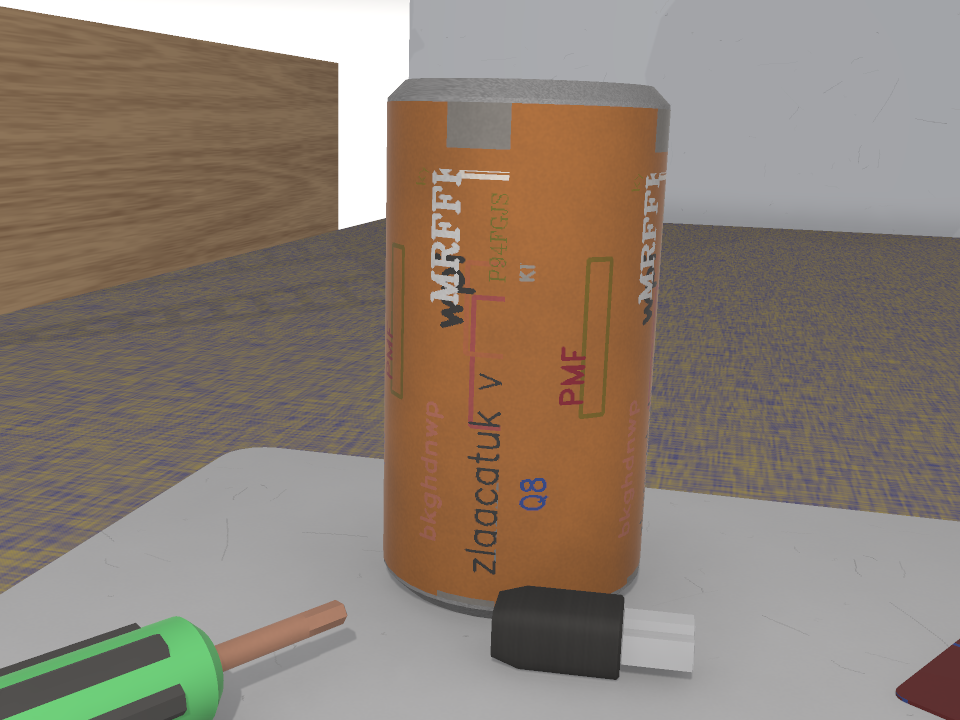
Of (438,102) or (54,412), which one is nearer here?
(438,102)

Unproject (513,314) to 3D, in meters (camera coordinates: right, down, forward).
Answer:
(0.007, -0.010, 0.222)

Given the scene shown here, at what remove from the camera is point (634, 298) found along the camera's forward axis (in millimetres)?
232

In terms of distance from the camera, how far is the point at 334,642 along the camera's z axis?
0.230 meters

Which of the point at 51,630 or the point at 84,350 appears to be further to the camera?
the point at 84,350

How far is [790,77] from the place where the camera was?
1206 millimetres

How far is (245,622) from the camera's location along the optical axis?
0.238m

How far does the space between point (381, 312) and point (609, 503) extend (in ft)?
1.321

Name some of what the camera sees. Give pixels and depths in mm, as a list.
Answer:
- can (519, 333): 223 mm

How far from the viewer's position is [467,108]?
0.216 metres

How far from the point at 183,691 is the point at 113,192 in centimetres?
77.2

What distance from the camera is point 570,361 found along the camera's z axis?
0.226m

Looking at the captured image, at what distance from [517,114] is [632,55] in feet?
3.576

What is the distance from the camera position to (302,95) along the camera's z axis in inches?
49.05

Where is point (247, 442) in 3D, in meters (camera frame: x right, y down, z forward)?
(-0.083, 0.029, 0.371)

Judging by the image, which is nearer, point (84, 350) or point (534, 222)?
point (534, 222)

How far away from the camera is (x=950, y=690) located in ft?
0.709

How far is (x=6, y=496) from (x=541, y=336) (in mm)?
185
